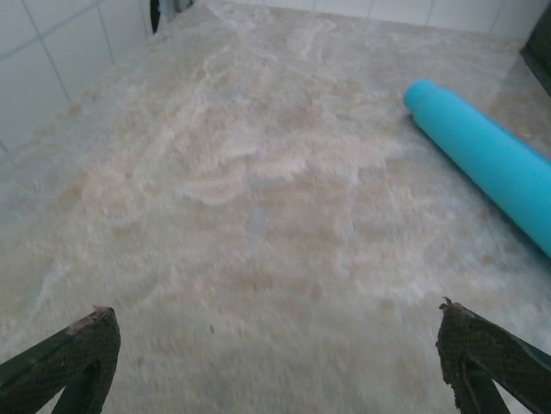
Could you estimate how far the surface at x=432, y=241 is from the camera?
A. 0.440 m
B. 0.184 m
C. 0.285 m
B.
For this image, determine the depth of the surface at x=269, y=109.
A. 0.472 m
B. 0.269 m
B.
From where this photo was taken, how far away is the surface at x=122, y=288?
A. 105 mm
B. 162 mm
B.
